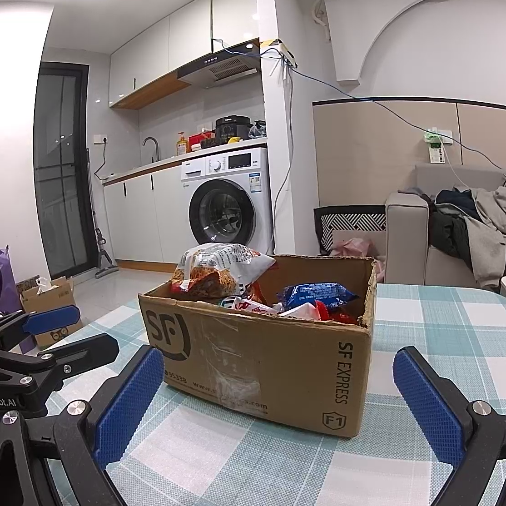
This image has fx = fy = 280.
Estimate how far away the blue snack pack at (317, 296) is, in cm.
26.9
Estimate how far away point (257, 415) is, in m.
0.213
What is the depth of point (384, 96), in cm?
159.8
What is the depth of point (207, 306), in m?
0.199
